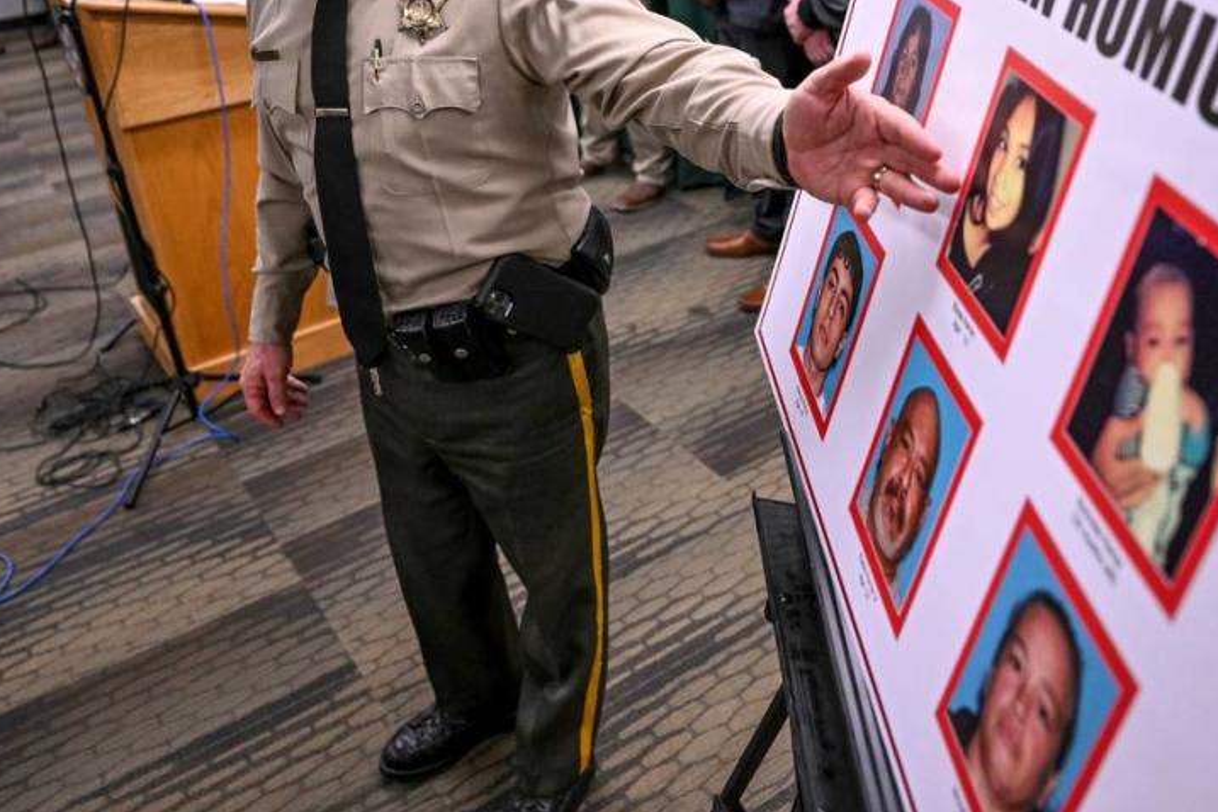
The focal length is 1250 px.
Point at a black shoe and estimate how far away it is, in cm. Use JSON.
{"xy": [437, 741], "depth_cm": 189.2}
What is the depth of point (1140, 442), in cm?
73.8
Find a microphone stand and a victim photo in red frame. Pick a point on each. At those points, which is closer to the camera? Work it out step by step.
Microphone stand: pixel (129, 216), depth: about 279.7 cm
Victim photo in red frame: pixel (1179, 386), depth: about 72.7 cm
Comparison: 72.7 < 279.7
Answer: victim photo in red frame
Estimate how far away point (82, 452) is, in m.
2.767
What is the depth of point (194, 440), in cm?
279.1
